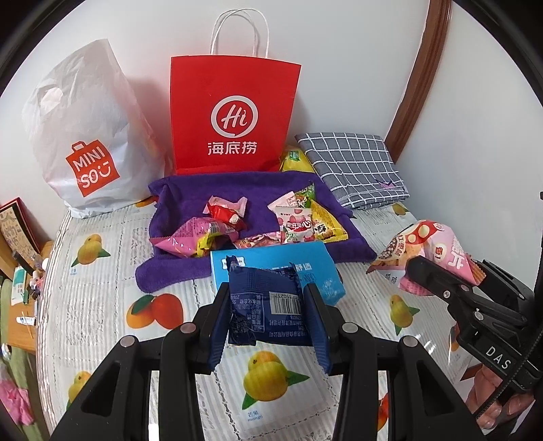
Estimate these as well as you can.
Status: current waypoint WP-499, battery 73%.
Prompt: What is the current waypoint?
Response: The current waypoint is WP-499.

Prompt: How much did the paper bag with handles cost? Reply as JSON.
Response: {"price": null, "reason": "The price can't be told from the photo."}

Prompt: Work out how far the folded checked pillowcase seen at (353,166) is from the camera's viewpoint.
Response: about 0.510 m

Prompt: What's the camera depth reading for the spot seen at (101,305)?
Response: about 0.217 m

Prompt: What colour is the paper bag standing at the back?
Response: Bright red

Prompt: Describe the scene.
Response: A surface covered with a fruit-patterned cloth holds a paper bag, a white plastic bag, a folded checked cloth and several colourful packets on a purple item. Black gripper jaws in the foreground are in front of a dark item, near a blue box. At the right, a hand is by another black gripper that has a packet at its jaws.

